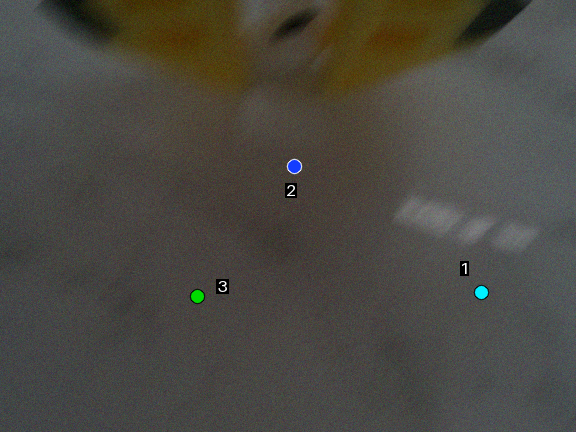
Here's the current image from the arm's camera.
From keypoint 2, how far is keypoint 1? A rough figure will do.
They're about 5 centimeters apart.
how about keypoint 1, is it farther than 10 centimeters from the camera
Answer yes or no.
No.
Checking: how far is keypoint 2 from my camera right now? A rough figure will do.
Keypoint 2 sits about 8 centimeters away.
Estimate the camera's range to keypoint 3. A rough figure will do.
Looks like 7 centimeters.
